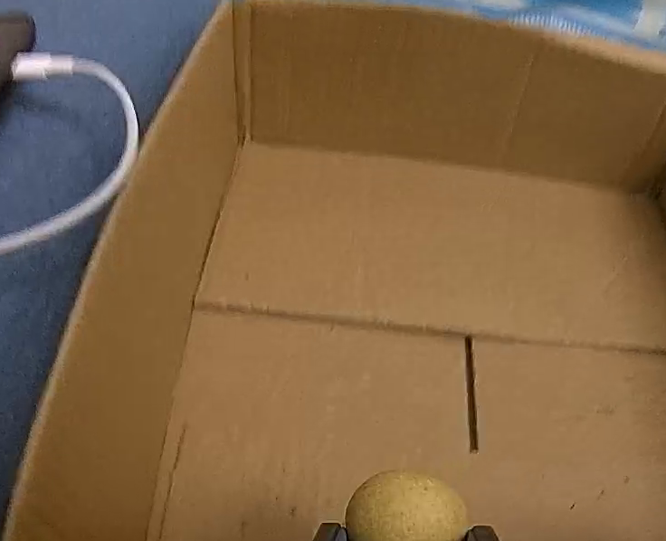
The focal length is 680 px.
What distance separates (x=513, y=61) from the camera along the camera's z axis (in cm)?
35.7

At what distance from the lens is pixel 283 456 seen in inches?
10.93

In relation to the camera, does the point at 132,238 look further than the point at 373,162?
No

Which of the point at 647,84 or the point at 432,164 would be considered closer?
the point at 647,84

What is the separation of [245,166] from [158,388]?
0.17 metres

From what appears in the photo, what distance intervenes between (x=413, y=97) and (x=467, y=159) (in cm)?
5.4

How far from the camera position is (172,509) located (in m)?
0.26

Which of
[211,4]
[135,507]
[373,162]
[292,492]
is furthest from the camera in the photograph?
[373,162]

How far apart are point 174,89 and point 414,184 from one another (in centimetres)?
17.0

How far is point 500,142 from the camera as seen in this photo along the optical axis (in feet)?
1.29

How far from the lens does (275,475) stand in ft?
0.89

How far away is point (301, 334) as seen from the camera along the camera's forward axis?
0.32m

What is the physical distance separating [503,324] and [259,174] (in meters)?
0.17

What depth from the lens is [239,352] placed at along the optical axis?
0.31 metres

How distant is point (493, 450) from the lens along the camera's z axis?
0.930ft

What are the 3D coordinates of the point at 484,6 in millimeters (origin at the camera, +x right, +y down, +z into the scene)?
(135, -254, 595)

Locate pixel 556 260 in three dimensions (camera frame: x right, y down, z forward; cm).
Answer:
(12.4, -0.8, 36.2)

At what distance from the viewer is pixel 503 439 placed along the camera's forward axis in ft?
0.94

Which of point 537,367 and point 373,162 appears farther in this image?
point 373,162

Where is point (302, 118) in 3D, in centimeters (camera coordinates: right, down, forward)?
(-1.9, -9.1, 39.7)

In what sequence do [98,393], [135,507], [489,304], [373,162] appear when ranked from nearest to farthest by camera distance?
1. [98,393]
2. [135,507]
3. [489,304]
4. [373,162]

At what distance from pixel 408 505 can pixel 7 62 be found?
203mm

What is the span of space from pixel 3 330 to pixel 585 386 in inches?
10.08
